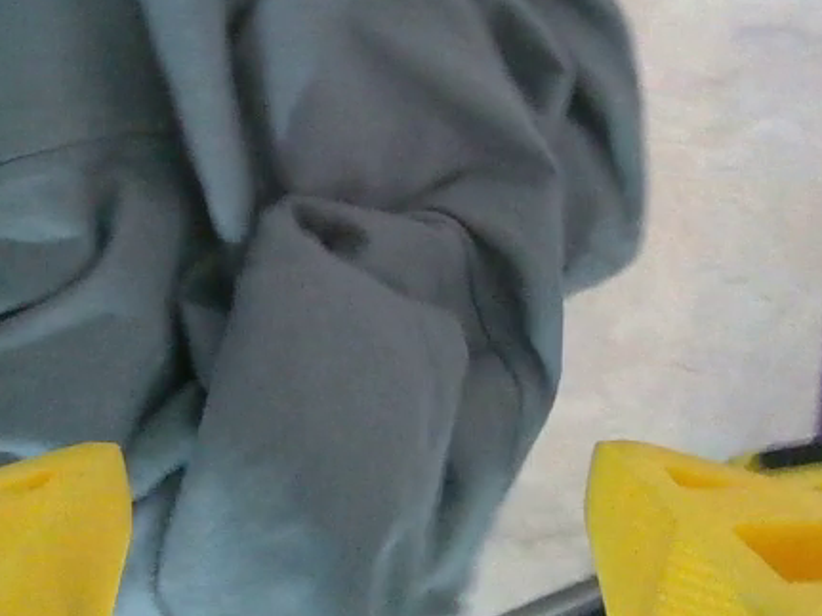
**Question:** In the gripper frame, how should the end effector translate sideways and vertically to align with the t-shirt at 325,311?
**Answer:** Go 0.8 cm to the left and 4.9 cm down.

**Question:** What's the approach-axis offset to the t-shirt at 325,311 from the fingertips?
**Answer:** Roughly 10.8 cm ahead of the tips.

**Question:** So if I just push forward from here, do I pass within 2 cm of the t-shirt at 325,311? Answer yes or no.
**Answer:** No.

